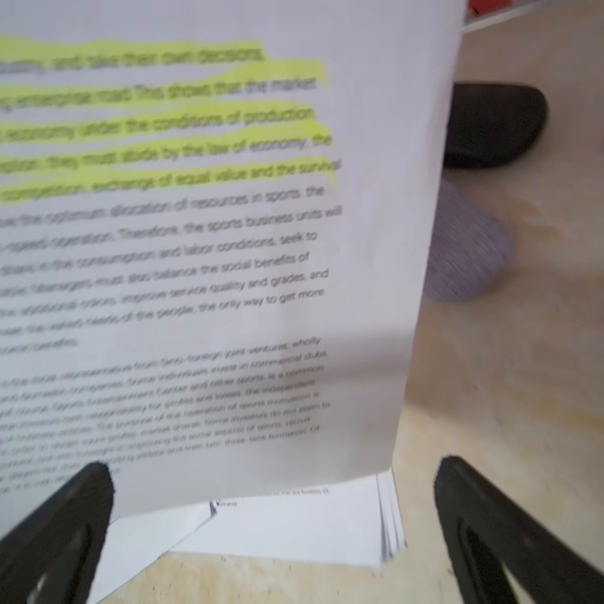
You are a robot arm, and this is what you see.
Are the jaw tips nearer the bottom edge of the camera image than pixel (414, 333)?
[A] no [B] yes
B
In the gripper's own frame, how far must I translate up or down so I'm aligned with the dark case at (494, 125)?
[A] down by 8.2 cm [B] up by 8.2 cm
B
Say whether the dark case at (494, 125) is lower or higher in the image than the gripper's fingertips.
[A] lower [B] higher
B
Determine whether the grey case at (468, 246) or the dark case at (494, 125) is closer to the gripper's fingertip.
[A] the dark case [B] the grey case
B
